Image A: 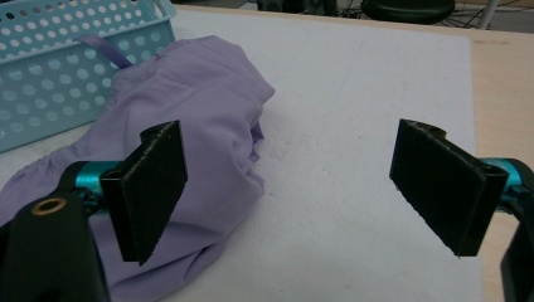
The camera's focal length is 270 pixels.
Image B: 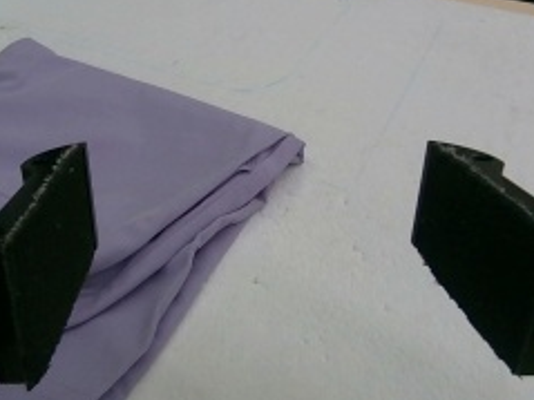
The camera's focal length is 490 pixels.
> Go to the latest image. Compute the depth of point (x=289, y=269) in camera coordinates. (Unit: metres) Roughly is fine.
That's 0.21 m.
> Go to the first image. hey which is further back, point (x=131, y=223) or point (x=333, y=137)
The more distant is point (x=333, y=137).
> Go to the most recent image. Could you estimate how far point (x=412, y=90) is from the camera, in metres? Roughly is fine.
Roughly 0.31 m.
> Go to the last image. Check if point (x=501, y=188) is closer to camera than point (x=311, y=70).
Yes.
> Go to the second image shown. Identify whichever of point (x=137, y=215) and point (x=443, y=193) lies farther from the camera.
Point (x=137, y=215) is further away.
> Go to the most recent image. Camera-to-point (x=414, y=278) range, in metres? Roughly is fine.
I'd say 0.21 m.
